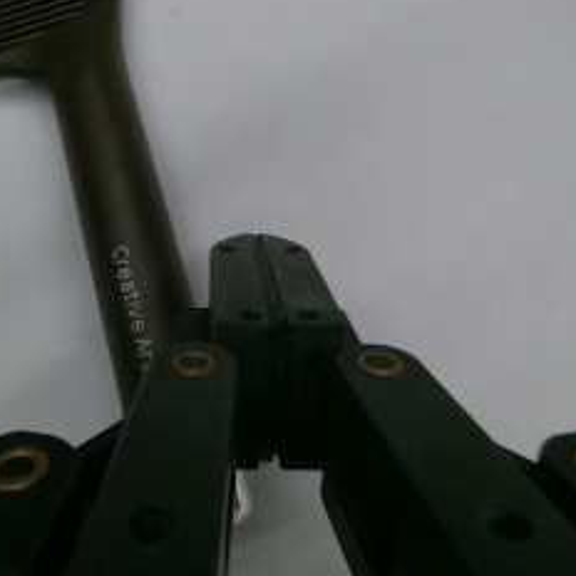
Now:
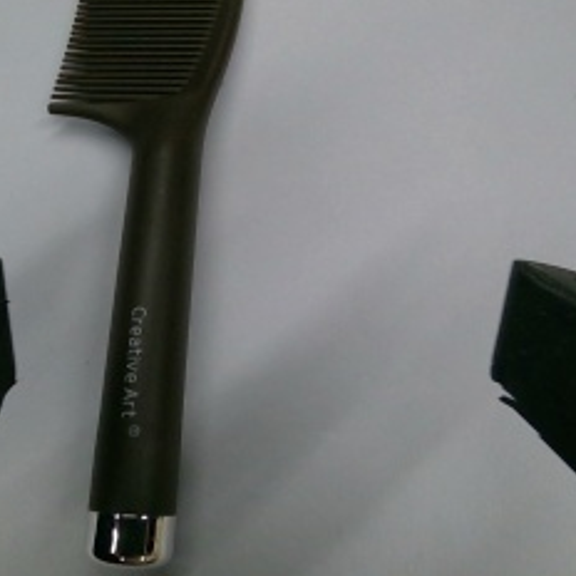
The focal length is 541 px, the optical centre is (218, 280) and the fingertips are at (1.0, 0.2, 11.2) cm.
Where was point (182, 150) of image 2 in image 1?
[106, 69]
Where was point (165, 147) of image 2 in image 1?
[87, 71]
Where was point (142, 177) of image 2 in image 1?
[72, 112]
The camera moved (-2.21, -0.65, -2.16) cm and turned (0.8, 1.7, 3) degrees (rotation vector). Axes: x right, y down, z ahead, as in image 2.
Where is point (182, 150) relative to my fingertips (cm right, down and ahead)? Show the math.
Match in image 1: (106, 69)
Lens distortion: small
Without the rotation = (106, 69) rotated by (-0.8, -1.7, -3) degrees = (79, 83)
Disparity in x = 79 − 182 = -103 px
Pixels from centre = 79 − 218 = -139 px
Depth = (focal length × move right − pixels from centre × move ahead) ÷ disparity = (541 × (-2.21) − (-139) × (-2.16)) ÷ (-103) = (-1195.61 − 300.24) ÷ (-103) = -1495.85 ÷ (-103) = 14.5 cm
Right of the camera = (x − centre x) × depth ÷ focal length = (182 − 218) × 14.5 ÷ 541 = -1.0 cm
Down from the camera = (y − centre y) × depth ÷ focal length = (150 − 280) × 14.5 ÷ 541 = -3.5 cm
From the fingertips = (right, down, depth) − fingertips = (-1.0, -3.5, 14.5) − (1.0, 0.2, 11.2) = (-2.0, -3.7, 3.3) cm
Between the fingers? no
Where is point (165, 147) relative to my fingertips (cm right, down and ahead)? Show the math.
Match in image 1: (87, 71)
Lens distortion: small
Without the rotation = (87, 71) rotated by (-0.8, -1.7, -3) degrees = (60, 86)
Disparity in x = 60 − 165 = -105 px
Pixels from centre = 60 − 218 = -158 px
Depth = (focal length × move right − pixels from centre × move ahead) ÷ disparity = (541 × (-2.21) − (-158) × (-2.16)) ÷ (-105) = (-1195.61 − 341.28) ÷ (-105) = -1536.89 ÷ (-105) = 14.6 cm
Right of the camera = (x − centre x) × depth ÷ focal length = (165 − 218) × 14.6 ÷ 541 = -1.4 cm
Down from the camera = (y − centre y) × depth ÷ focal length = (147 − 280) × 14.6 ÷ 541 = -3.6 cm
From the fingertips = (right, down, depth) − fingertips = (-1.4, -3.6, 14.6) − (1.0, 0.2, 11.2) = (-2.4, -3.8, 3.4) cm
Between the fingers? no
